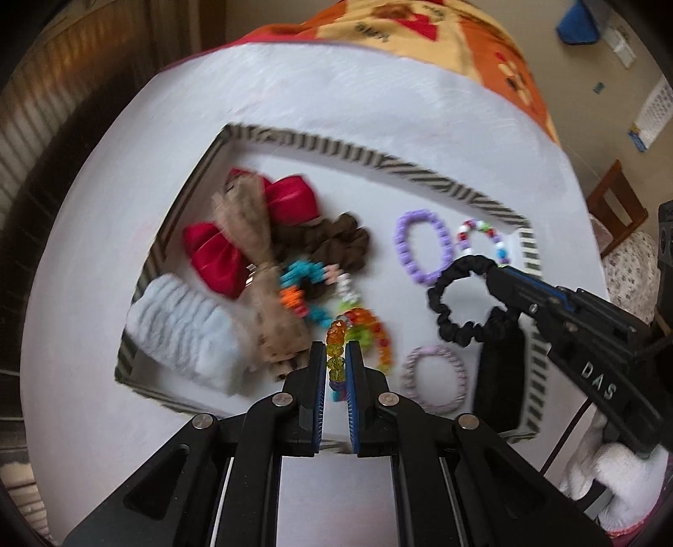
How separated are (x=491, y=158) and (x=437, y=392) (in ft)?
1.004

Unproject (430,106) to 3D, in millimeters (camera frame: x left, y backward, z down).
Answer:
(-120, -256, -223)

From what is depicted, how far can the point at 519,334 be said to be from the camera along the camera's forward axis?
180 mm

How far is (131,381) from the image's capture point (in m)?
0.120

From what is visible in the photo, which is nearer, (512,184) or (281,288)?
(281,288)

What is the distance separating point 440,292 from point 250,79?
1.041 ft

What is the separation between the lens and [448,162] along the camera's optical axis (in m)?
0.270

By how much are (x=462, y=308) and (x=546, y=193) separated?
12.01 inches

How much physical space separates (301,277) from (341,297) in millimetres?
35

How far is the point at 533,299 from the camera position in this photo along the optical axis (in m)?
0.111

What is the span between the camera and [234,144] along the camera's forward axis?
0.684ft

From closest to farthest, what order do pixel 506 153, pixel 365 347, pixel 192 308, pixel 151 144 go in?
1. pixel 192 308
2. pixel 365 347
3. pixel 151 144
4. pixel 506 153

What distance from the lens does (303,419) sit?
2.82 inches

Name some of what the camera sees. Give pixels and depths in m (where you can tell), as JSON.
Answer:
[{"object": "lilac braided band", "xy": [435, 378]}, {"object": "white scrunchie", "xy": [181, 328], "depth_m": 0.127}, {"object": "brown scrunchie", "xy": [336, 244], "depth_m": 0.182}, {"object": "striped-rim tray", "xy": [420, 170], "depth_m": 0.211}, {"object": "purple bead bracelet", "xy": [422, 248]}, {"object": "flower bracelet", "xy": [303, 290]}]

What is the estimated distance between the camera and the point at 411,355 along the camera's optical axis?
18.3 centimetres

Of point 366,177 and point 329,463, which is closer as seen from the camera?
point 329,463

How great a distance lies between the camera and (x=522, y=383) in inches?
6.51

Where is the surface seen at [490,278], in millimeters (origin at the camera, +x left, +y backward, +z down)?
(-97, -143, -2)
